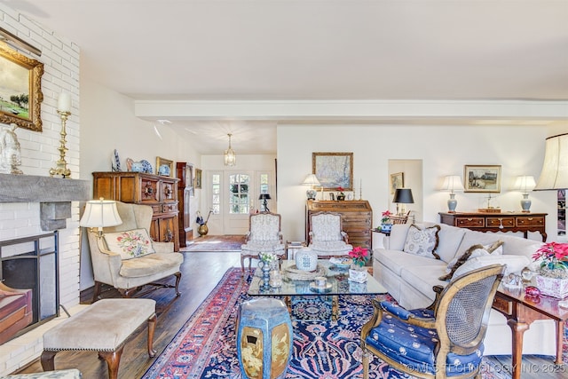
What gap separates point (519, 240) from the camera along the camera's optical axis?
2.59 m

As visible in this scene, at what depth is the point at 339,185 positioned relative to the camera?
5.86 meters

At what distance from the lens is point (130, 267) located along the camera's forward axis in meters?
2.95

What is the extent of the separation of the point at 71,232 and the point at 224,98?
2.87m

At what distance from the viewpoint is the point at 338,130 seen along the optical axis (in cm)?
591

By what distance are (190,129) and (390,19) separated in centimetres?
497

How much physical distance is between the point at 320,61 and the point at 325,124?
2713 mm

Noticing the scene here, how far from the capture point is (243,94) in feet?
14.0

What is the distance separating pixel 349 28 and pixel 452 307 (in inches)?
95.3

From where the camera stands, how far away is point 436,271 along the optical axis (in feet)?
9.34

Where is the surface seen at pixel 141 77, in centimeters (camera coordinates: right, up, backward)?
(-192, 151, -366)

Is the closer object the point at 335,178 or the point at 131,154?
the point at 131,154

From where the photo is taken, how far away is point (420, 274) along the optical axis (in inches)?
109

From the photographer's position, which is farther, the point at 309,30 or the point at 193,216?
the point at 193,216

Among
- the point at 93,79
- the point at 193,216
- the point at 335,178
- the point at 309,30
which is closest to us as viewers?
the point at 309,30

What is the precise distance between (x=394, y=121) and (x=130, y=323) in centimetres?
545

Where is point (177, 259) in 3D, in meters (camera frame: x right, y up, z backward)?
(-1.36, -0.89, -3.46)

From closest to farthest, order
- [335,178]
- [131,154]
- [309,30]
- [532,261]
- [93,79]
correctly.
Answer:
1. [532,261]
2. [309,30]
3. [93,79]
4. [131,154]
5. [335,178]

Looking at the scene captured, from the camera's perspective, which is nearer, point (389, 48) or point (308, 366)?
point (308, 366)

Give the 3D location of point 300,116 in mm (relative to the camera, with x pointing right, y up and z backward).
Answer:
(283, 1252, -4676)

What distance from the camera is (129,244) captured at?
3371mm

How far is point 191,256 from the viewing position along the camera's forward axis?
555 cm

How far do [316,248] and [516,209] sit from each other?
473 cm
